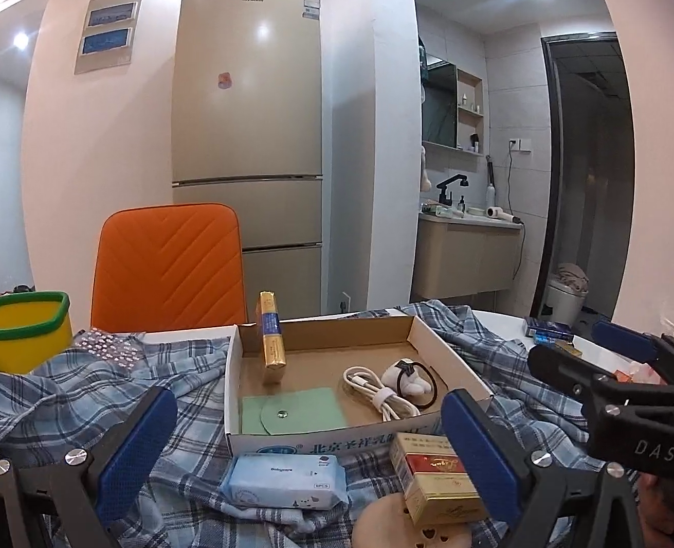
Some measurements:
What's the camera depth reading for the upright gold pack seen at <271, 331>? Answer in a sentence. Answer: The upright gold pack seen at <271, 331> has a depth from the camera of 30.1 centimetres.
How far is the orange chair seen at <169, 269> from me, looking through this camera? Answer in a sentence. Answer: The distance between the lens and the orange chair seen at <169, 269> is 59.2 centimetres.
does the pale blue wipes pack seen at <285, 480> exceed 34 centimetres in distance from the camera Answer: No
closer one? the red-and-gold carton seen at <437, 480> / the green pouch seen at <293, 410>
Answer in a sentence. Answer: Checking the red-and-gold carton seen at <437, 480> against the green pouch seen at <293, 410>, the one with less depth is the red-and-gold carton.
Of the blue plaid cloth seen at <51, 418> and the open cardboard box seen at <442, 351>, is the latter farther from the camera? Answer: Yes
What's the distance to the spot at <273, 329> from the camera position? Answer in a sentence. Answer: The z-distance from the camera to the spot at <273, 329> is 30.3 centimetres.
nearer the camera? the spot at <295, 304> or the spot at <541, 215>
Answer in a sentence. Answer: Of the spot at <295, 304> and the spot at <541, 215>, nearest the camera position is the spot at <295, 304>.
